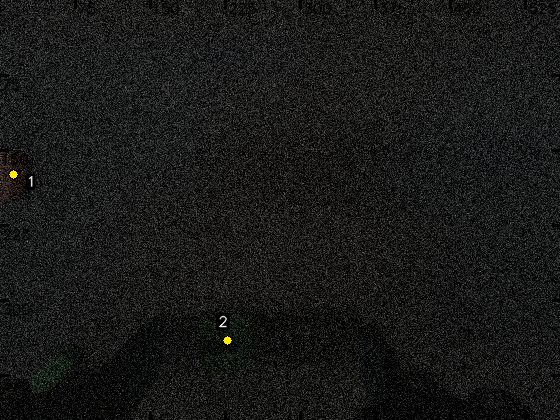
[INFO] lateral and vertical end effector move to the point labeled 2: left: 13 millimeters, up: 11 millimeters
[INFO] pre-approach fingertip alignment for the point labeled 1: left: 95 millimeters, up: 80 millimeters
